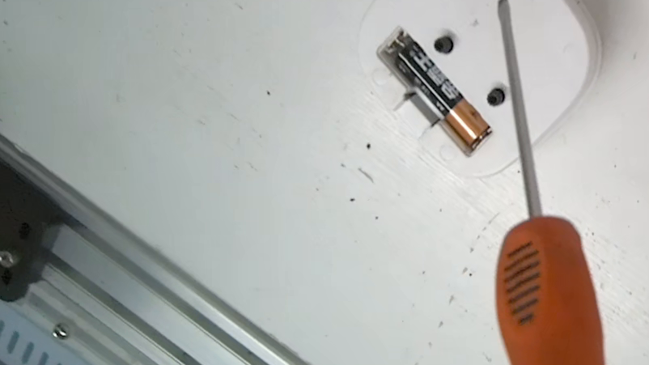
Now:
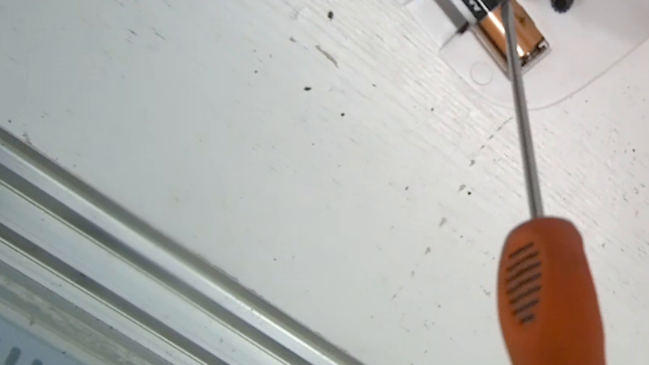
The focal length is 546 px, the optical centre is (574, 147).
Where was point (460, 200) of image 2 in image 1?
[464, 280]
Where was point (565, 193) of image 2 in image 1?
hidden
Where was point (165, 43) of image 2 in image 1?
[257, 173]
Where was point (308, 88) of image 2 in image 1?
[353, 199]
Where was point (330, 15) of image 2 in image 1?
[368, 146]
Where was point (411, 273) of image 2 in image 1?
[429, 344]
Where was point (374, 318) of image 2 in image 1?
out of view
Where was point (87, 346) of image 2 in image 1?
out of view
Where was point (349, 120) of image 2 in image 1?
[381, 221]
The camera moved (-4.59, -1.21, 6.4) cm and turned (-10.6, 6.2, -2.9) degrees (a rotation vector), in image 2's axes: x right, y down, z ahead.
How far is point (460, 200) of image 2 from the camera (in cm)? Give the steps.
Match in image 1: (464, 280)
Lens distortion: small, but non-square pixels can throw off triangulation
Estimated depth ≈ 23.0 cm
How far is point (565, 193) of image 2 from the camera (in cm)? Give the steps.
Match in image 1: hidden, so can't triangulate
Estimated depth ≈ 22.6 cm
